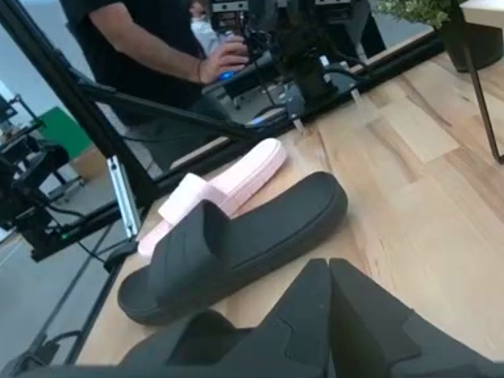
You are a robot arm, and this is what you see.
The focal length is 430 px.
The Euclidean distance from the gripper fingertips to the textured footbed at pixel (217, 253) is 12.5 inches.
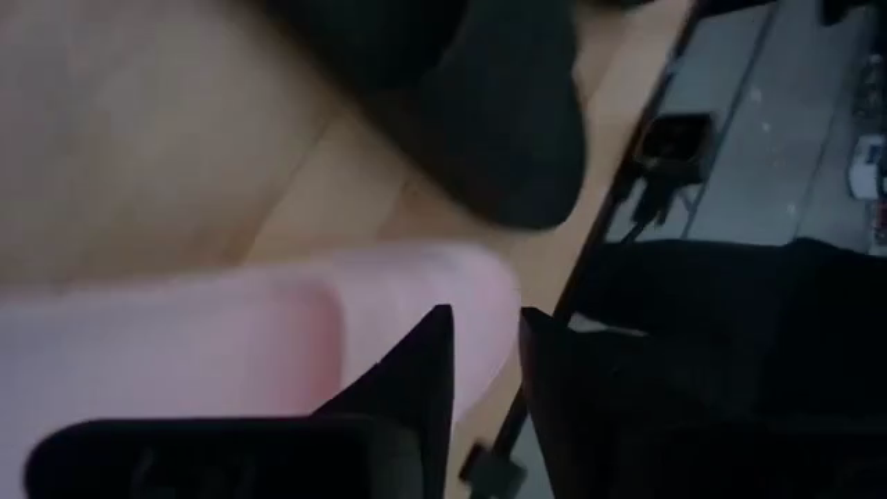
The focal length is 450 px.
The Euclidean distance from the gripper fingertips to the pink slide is 3.6 inches.
